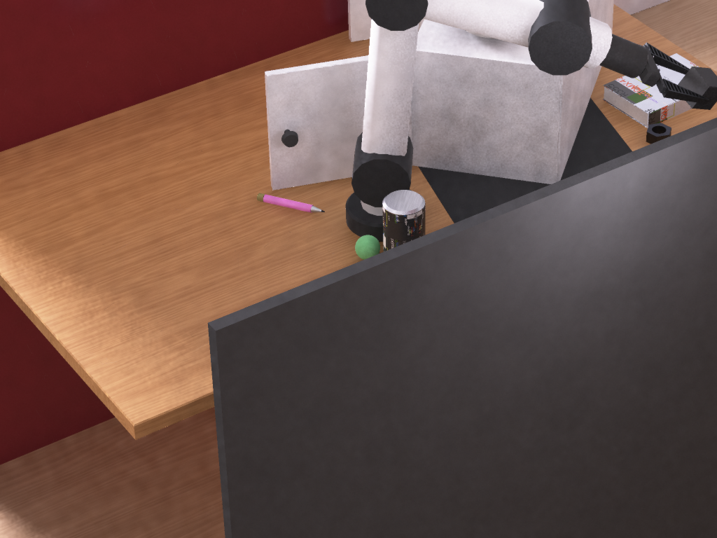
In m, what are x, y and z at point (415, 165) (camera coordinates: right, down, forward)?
(0.095, -0.173, 3.765)

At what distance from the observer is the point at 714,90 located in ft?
11.270

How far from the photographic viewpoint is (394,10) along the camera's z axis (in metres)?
3.348

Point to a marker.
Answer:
(288,203)

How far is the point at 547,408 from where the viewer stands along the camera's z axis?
326.7 centimetres

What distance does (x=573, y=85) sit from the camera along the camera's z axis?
370.8 centimetres

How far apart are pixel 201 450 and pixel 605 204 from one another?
1340 mm

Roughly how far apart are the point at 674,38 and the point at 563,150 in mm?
1743

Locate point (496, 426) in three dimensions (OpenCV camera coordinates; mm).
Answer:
(198, 226, 3223)

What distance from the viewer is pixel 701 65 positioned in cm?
400.1

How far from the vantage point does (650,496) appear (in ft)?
11.558

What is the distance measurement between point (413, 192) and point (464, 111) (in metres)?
0.246

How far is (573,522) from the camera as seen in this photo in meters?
3.444

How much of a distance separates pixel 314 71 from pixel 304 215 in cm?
23.8

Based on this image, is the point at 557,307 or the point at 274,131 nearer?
the point at 557,307

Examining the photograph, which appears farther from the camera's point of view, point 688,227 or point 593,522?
point 593,522

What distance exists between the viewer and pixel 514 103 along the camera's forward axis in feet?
11.938

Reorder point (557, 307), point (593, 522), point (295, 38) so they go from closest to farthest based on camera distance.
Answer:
point (557, 307) < point (593, 522) < point (295, 38)

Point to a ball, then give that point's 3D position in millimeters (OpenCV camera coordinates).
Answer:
(367, 246), at (14, -35, 3530)
